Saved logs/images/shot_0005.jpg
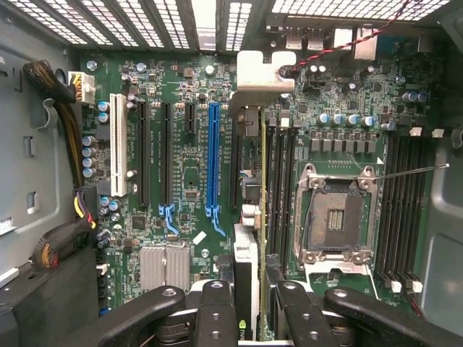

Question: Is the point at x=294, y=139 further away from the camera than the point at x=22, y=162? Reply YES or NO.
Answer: YES

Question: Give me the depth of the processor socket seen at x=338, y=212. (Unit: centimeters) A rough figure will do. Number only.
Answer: 27

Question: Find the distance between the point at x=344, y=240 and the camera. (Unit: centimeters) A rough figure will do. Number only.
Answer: 27

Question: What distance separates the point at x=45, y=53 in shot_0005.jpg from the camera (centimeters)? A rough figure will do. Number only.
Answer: 20

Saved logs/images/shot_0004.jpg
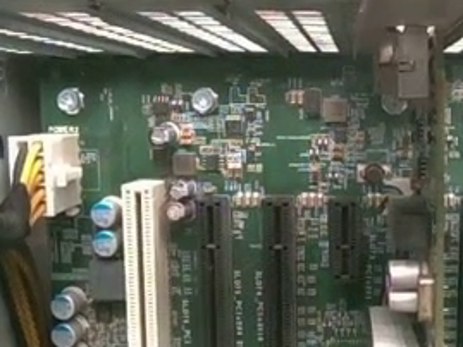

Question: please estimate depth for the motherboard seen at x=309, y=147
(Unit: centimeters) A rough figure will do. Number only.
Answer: 21

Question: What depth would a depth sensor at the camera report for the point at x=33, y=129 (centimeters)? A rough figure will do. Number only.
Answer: 24

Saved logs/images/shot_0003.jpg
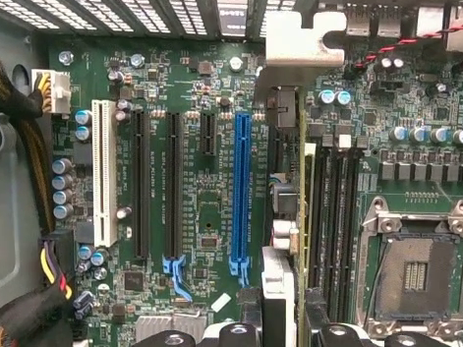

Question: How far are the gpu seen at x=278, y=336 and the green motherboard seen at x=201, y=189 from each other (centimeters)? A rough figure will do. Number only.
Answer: 13

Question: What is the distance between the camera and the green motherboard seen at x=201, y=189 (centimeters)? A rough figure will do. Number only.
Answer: 24

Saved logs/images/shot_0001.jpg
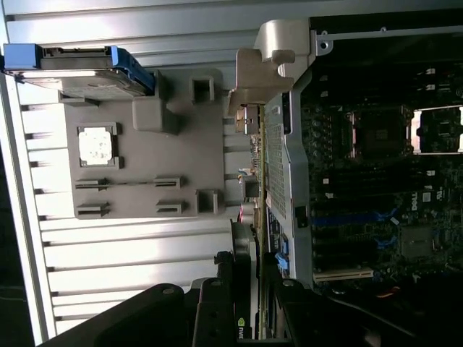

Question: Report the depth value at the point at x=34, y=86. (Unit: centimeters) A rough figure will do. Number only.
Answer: 40

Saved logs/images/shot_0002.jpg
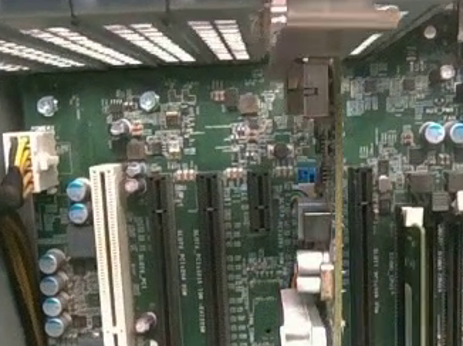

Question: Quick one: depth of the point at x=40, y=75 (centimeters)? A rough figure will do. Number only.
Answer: 23

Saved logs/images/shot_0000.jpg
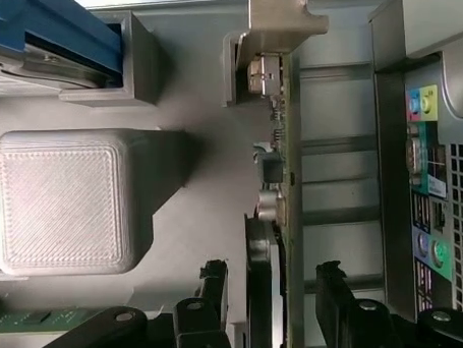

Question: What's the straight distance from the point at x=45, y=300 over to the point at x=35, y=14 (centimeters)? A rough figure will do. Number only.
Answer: 17

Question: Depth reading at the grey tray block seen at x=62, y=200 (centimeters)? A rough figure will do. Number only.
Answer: 8

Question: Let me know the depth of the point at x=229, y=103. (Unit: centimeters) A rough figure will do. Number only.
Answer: 18

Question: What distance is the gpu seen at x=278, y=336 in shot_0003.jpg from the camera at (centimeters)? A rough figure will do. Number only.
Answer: 13

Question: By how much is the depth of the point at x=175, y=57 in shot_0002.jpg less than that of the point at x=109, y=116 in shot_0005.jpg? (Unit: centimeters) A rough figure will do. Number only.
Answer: 4

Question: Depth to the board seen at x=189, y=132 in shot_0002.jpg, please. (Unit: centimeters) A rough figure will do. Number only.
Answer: 23

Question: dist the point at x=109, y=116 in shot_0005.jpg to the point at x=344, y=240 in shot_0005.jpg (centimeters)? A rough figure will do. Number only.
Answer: 24

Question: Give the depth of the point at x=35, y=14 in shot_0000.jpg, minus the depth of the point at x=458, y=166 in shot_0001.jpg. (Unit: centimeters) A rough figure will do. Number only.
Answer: -30

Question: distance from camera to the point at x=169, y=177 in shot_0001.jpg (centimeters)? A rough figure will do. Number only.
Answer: 39

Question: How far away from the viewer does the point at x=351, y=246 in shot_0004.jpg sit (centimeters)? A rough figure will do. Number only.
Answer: 20

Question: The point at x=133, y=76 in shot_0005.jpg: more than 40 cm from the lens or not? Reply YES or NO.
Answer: NO

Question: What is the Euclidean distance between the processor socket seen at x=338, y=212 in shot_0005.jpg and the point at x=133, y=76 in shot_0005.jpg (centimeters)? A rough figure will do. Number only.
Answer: 22

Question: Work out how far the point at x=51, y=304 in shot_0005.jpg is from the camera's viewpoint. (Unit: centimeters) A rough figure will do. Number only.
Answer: 18

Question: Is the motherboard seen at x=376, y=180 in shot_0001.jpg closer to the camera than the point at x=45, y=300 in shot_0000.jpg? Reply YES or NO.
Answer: NO

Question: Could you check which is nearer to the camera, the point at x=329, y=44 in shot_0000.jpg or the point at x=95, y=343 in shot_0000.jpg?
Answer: point at x=95, y=343 in shot_0000.jpg

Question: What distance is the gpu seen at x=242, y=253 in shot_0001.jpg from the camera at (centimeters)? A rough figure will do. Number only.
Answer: 14

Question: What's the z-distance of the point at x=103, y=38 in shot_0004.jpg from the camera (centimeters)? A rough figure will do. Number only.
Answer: 16

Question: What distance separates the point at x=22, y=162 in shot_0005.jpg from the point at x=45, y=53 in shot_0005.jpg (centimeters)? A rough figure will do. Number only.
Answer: 8

